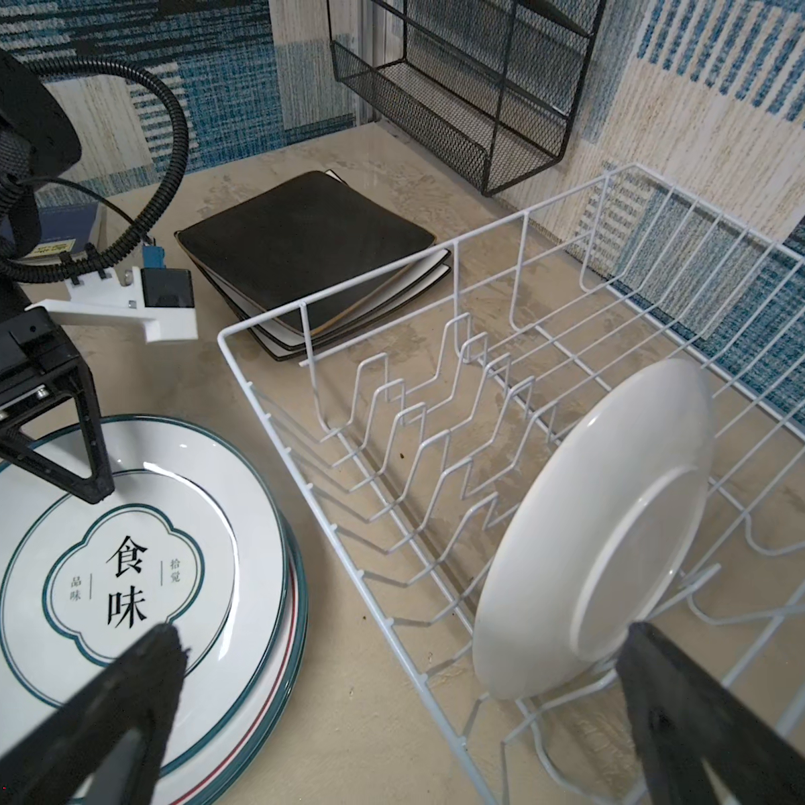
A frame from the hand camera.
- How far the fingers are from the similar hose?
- 271 mm away.
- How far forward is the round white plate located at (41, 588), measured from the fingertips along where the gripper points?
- The round white plate located at (41, 588): 147 mm.
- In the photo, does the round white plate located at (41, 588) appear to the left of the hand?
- yes
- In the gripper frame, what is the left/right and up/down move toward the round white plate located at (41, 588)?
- The gripper should go 228 mm left and 144 mm down.
